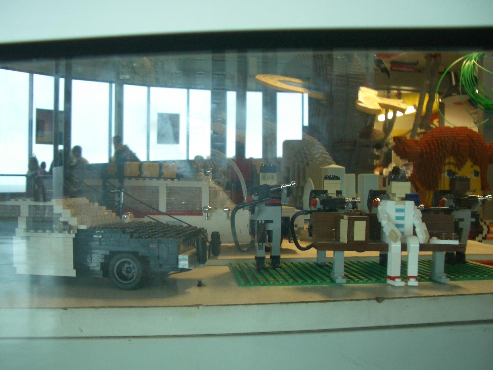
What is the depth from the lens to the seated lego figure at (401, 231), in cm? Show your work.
Edges: (396, 181), (412, 285)
Actual size across the view: about 8.9 cm
Size in pixels = sqrt((412 - 396)^2 + (285 - 181)^2) = 105 px
Focal length: about 550 px
Depth = focal length * actual size / size in pixels = 550 * 8.9 / 105 = 46.6 cm
